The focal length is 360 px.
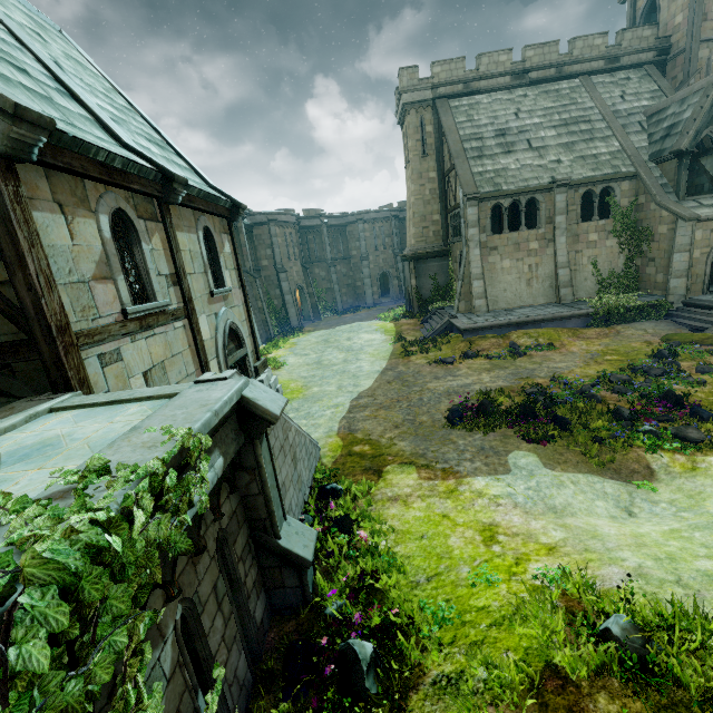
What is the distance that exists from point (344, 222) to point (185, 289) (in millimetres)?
33754

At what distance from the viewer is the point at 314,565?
6145mm

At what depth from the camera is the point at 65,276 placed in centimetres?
559

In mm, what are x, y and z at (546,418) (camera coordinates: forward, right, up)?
(10352, 5515, -1795)

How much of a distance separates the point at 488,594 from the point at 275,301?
97.9 feet

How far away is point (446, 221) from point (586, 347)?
13891mm

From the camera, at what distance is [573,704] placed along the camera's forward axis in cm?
356

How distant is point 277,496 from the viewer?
5.66 m

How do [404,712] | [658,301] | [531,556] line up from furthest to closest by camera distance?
[658,301] → [531,556] → [404,712]

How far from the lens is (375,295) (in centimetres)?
4150

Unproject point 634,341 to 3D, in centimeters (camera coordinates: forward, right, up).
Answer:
(1602, 1249, 68)

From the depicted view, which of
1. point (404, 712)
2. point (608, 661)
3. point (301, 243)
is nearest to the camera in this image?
point (608, 661)

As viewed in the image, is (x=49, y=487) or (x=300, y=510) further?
(x=300, y=510)

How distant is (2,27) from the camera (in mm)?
7234

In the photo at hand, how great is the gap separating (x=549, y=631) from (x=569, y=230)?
72.8ft

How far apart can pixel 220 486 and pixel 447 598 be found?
12.0 feet

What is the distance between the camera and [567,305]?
1991 cm

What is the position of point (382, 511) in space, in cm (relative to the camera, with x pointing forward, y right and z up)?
(757, 56, -330)

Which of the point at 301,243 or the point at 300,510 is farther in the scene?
the point at 301,243

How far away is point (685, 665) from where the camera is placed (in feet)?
11.4

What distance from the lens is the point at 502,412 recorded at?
1020 centimetres

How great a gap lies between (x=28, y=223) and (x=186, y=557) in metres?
5.01

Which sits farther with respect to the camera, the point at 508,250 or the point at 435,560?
the point at 508,250
